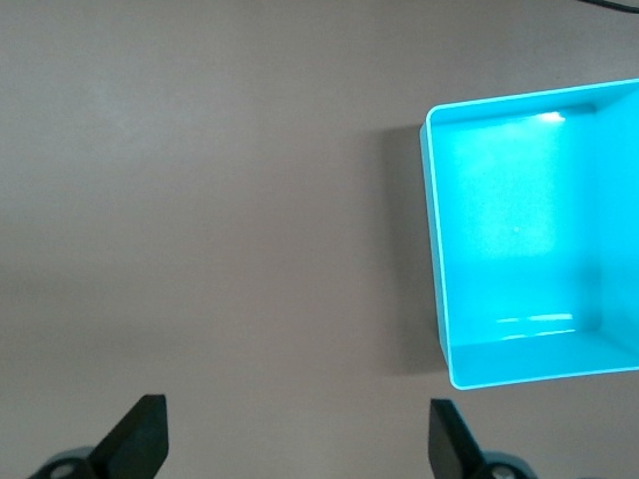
[request] So how far away from us is the bin located at column 440, row 265 in this picture (cm)? Use a full sentence.
[reply] The estimated depth of the bin located at column 440, row 265 from the camera is 50.7 cm.
[request] Estimate, in the real 3D scene, the distance from the bin located at column 440, row 265 to the spot at pixel column 362, row 200. In cm, please. Use a full sentence.
[reply] A straight line from the bin located at column 440, row 265 to the spot at pixel column 362, row 200 would be 13.8 cm long.
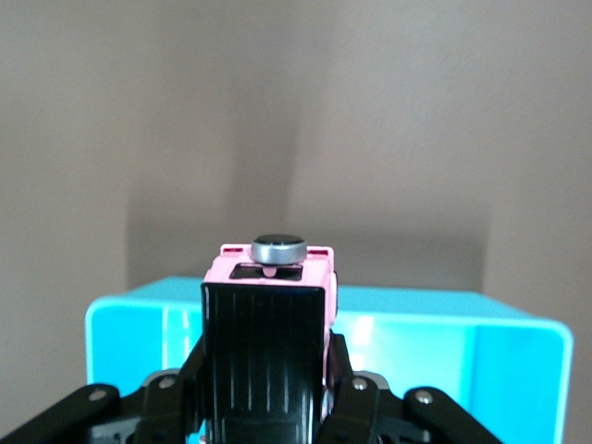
[request] So how far away from us is the spot at pixel column 429, row 212 in this picture (cm)? Use a full sentence.
[reply] The estimated depth of the spot at pixel column 429, row 212 from the camera is 32.3 cm.
[request] Estimate, in the real 3D scene, the distance from the turquoise bin located at column 436, row 342 to the pink jeep toy located at column 268, row 311. In cm, please. Use a full sentence.
[reply] A straight line from the turquoise bin located at column 436, row 342 to the pink jeep toy located at column 268, row 311 would be 26.3 cm long.
